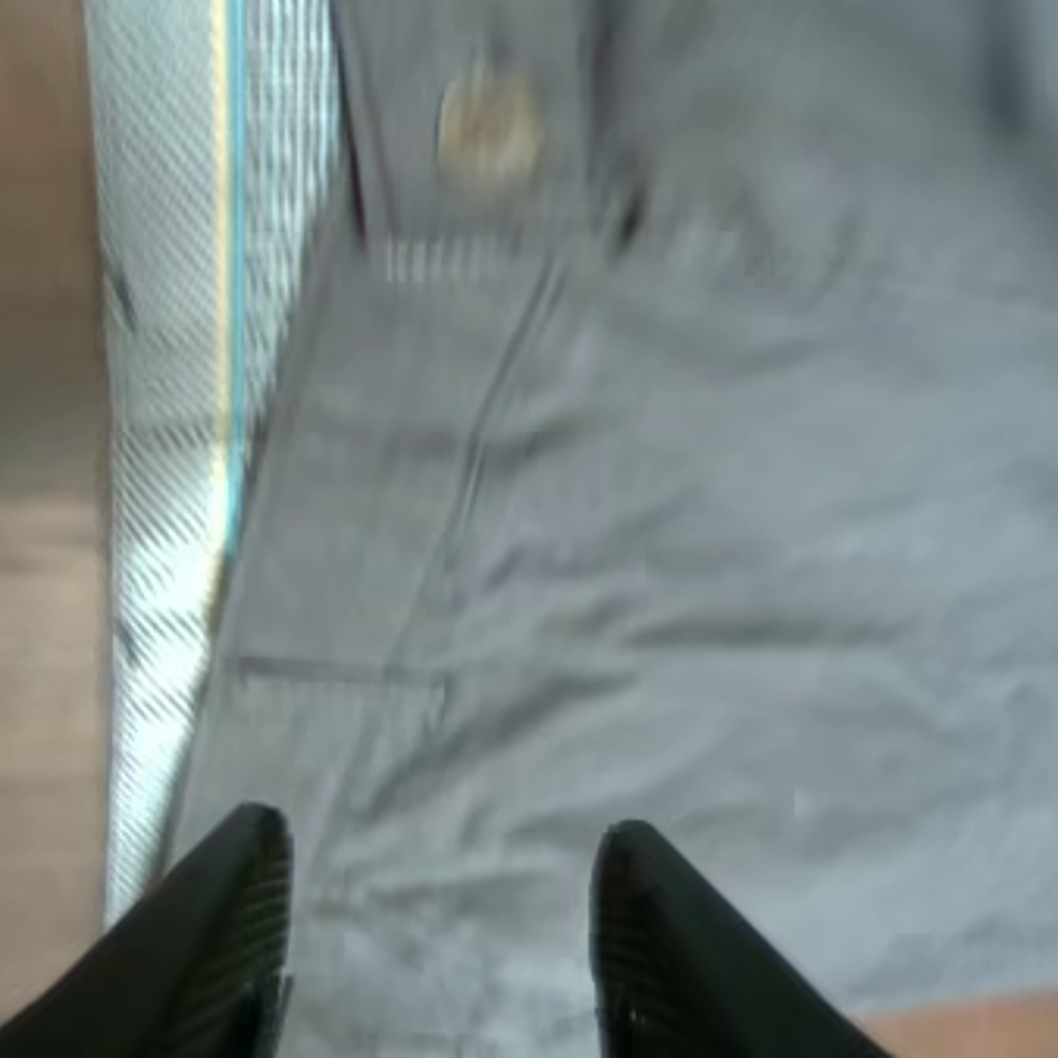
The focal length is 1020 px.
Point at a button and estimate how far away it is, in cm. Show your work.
Pixel: (489, 117)
Edges: (491, 67), (491, 195)
Apparent span = 195 - 67 = 128 px
Physical span ≈ 2.0 cm
Depth = focal length * physical span / apparent span = 1020 * 2.0 / 128 = 15.9 cm
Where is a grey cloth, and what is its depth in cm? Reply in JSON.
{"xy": [843, 527], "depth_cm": 24.1}
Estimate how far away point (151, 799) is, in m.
0.235
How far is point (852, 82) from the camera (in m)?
0.178
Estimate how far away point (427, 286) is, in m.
0.180
